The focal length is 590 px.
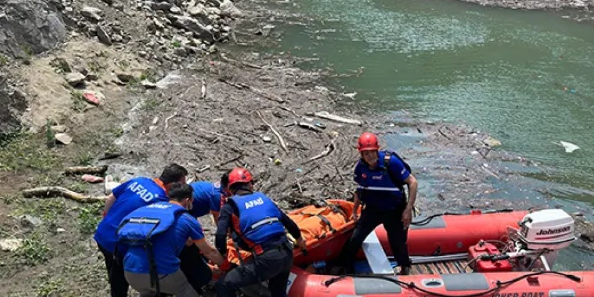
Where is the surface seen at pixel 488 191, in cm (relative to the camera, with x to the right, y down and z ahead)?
(301, 68, 935)

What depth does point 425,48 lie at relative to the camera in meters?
15.8

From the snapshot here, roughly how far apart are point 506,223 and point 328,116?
4.75 meters

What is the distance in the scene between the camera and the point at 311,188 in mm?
9036

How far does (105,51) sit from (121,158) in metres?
3.94

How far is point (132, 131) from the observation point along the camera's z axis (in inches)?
405

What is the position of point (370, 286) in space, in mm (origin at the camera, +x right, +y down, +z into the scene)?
(754, 1429, 6119)

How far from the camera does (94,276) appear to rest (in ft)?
21.2

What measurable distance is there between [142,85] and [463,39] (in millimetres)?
9185

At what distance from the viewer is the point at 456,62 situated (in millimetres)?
14887

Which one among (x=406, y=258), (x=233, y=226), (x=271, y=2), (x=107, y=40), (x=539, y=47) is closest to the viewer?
(x=233, y=226)

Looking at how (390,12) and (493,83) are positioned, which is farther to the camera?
(390,12)

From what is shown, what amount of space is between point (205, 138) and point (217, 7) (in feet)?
26.6

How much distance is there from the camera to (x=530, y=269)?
702 cm

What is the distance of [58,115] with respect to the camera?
9.93m

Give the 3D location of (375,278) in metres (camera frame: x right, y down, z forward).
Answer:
(0.83, 1.38, 6.29)

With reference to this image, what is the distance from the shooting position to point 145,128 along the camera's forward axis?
10412 millimetres

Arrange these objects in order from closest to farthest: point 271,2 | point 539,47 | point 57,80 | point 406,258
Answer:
point 406,258, point 57,80, point 539,47, point 271,2

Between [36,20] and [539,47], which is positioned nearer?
[36,20]

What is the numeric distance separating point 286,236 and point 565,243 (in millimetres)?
3526

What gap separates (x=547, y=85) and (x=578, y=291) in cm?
823

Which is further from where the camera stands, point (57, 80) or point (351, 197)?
point (57, 80)

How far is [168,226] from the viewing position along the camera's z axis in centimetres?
474
